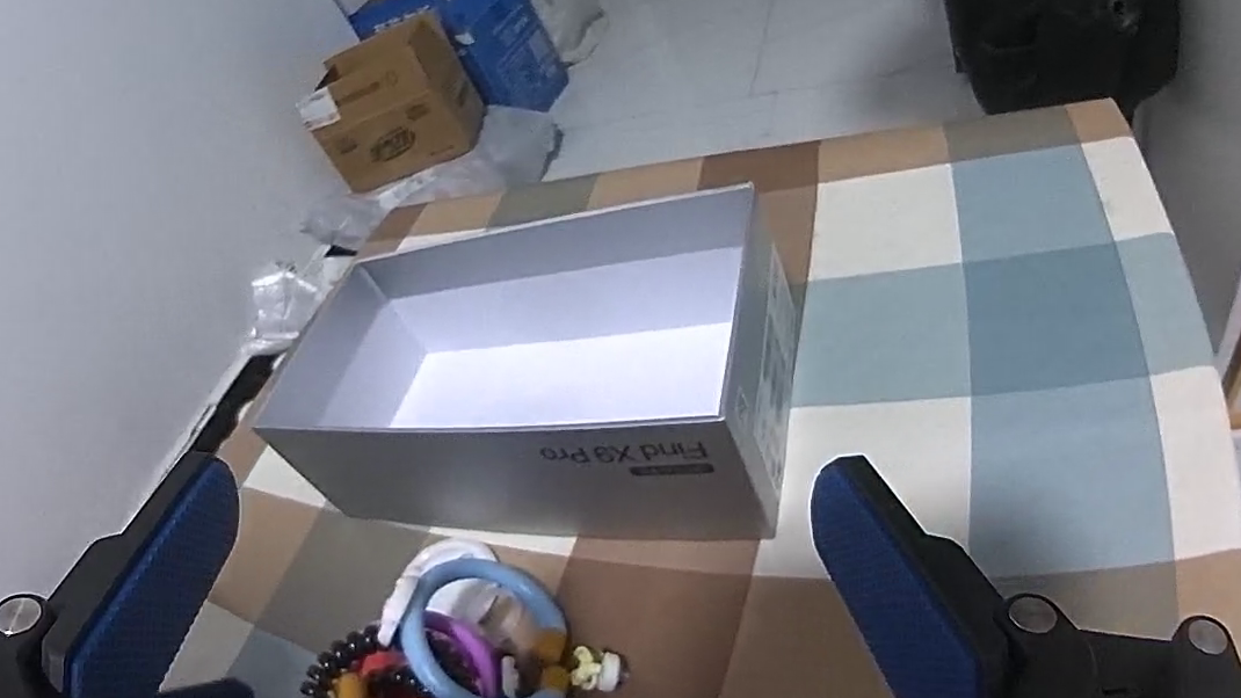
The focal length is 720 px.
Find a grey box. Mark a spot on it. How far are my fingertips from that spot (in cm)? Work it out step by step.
Where the fingertips would meet: pixel (535, 453), depth ≈ 12.9 cm
Grey box: pixel (577, 375), depth ≈ 28.4 cm
Ahead = object depth − fingertip depth = 28.4 − 12.9 = 15.5 cm
Right of the fingertips ≈ 1.8 cm
Down from the fingertips ≈ 1.1 cm
Distance = √(ahead² + right² + down²) = √(15.5² + 1.8² + 1.1²) = 15.6 cm
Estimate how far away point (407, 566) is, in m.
0.248
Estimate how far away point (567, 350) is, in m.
0.297
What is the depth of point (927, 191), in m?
0.266
